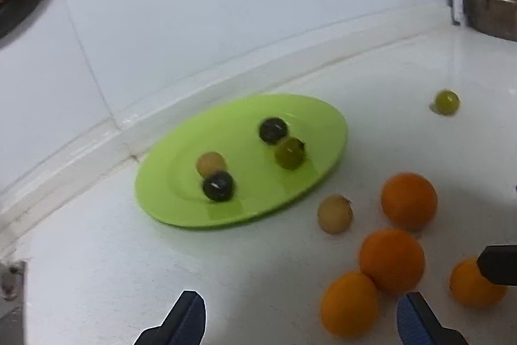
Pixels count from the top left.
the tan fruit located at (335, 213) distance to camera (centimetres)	22.7
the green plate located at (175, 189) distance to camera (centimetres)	30.1
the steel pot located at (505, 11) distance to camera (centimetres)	48.2
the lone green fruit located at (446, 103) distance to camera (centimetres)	32.3
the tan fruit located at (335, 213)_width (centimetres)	2.5
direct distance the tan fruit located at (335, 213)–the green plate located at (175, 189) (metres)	0.163
